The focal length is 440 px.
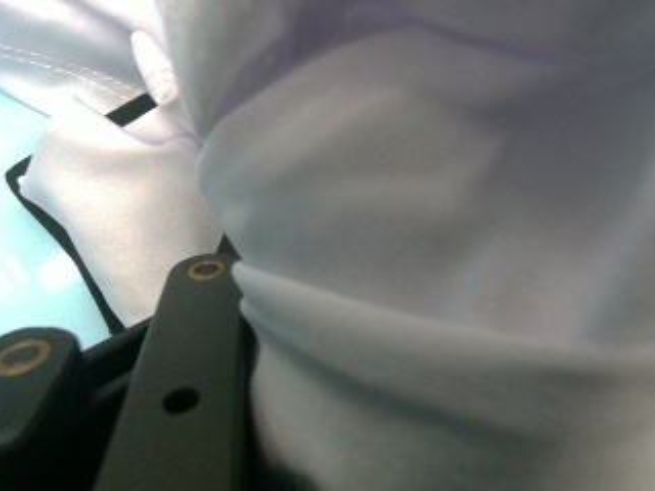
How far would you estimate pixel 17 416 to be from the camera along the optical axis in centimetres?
5.2

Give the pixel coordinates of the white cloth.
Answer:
[473,234]

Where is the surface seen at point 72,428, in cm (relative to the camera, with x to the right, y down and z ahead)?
(-3.4, 2.5, 6.0)

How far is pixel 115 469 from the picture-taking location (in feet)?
0.15

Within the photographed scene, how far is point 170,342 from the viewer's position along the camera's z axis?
6.4 centimetres

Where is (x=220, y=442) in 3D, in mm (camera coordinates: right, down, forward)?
(-12, 22, 49)

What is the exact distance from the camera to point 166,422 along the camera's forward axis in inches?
2.03

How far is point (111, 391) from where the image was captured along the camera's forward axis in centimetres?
6.6

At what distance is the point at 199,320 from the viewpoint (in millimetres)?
69

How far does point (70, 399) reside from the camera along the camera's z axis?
5.9cm

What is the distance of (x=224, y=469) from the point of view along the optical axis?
0.05m
